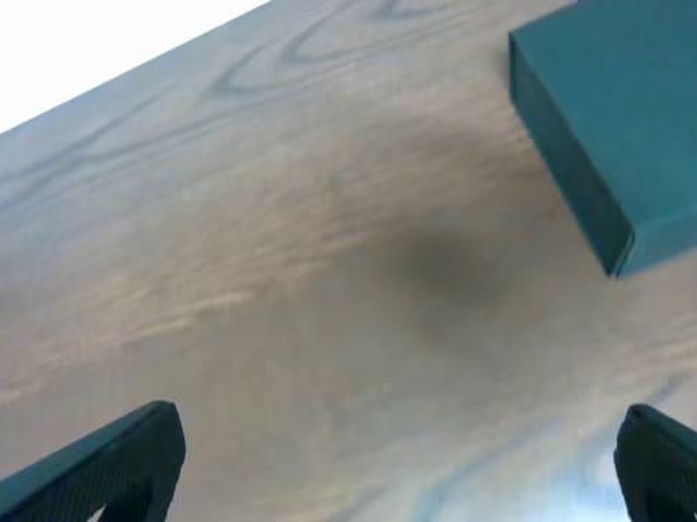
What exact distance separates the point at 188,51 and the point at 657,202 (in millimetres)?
531

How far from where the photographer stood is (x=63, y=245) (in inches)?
20.59

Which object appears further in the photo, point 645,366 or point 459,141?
point 459,141

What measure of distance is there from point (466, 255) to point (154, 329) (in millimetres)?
288

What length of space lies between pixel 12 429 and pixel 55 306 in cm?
11.6

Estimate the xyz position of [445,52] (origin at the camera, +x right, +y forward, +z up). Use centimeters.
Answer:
(9.5, 45.1, 20.3)

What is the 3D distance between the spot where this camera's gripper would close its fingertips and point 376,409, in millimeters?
272

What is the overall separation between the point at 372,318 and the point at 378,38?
0.296 m

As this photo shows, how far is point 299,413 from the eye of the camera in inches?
14.70

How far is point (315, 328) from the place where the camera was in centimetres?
39.4

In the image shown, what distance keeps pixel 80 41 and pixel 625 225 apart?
0.594 m

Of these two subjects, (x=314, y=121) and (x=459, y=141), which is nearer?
(x=459, y=141)

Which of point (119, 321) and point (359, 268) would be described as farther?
point (119, 321)

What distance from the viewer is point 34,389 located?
46.7cm

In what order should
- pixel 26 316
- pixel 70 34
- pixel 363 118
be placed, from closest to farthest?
pixel 363 118
pixel 26 316
pixel 70 34

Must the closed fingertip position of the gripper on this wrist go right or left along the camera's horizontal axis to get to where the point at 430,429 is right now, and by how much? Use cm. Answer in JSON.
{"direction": "right", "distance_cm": 5.1}

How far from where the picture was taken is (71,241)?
0.522 m

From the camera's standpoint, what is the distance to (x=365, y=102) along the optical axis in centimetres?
46.0

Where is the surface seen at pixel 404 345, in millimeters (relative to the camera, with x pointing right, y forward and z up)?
(44, 365, -66)

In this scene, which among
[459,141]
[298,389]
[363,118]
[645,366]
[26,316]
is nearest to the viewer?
[645,366]

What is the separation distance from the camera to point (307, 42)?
1.693ft

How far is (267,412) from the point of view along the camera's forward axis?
383mm

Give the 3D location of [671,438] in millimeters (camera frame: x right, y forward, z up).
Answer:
(53, 72, -29)

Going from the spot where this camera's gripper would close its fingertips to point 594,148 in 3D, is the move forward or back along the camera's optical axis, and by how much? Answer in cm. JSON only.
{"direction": "forward", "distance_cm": 18.3}

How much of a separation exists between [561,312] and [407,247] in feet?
0.432

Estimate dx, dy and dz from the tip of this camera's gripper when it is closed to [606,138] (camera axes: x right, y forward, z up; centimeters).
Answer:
(15.1, 18.2, 11.0)

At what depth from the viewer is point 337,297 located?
1.303 feet
